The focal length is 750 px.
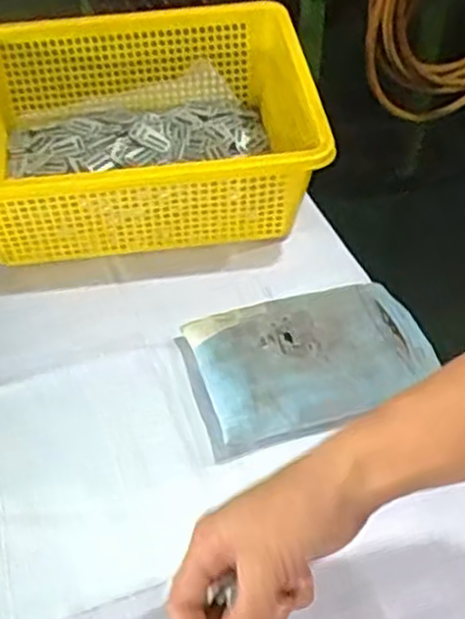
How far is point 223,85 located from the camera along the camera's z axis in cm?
78.4

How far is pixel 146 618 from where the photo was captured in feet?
1.416

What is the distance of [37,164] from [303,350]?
1.111 ft

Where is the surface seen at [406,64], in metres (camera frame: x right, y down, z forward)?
(0.327, -0.458, 1.458)

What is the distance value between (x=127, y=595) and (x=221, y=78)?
532 mm

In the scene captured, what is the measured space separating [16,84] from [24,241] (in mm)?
206

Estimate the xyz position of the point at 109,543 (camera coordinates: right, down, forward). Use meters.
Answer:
(-0.078, 0.148, 0.464)

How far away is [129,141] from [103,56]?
86mm

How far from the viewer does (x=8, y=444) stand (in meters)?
0.513

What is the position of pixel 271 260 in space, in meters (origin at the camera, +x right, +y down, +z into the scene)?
(0.033, -0.041, 0.647)

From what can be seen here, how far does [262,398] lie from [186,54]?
0.416 metres

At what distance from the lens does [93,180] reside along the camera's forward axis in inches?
21.96

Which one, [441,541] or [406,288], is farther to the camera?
[406,288]

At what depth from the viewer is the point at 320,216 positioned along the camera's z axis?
2.169ft

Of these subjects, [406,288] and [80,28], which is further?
[406,288]

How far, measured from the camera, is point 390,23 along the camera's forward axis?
1.382 metres

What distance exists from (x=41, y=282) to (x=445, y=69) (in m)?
1.141

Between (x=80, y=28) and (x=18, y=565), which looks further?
(x=80, y=28)

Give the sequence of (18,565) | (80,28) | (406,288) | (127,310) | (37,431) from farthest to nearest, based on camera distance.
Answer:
(406,288), (80,28), (127,310), (37,431), (18,565)

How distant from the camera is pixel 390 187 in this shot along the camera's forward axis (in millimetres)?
1770

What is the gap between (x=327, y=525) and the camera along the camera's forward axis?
34.6 cm

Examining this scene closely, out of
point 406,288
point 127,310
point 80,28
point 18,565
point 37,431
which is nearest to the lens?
point 18,565

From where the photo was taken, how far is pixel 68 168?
71.0 centimetres
